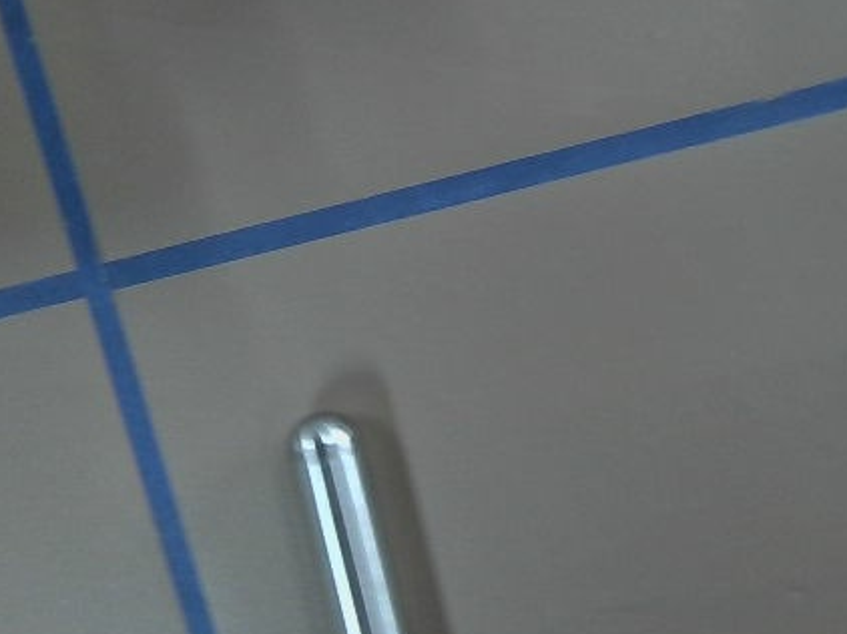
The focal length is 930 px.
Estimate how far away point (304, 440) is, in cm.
30.5
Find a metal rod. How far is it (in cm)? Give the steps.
Location: (334, 476)
Edges: (330, 581), (385, 568)
Apparent span = sqrt((385 - 330)^2 + (581 - 568)^2) = 57 px
True span ≈ 1.9 cm
Distance = focal length * true span / apparent span = 930 * 1.9 / 57 = 31.0 cm
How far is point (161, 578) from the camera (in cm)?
33.0
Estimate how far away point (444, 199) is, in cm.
31.0
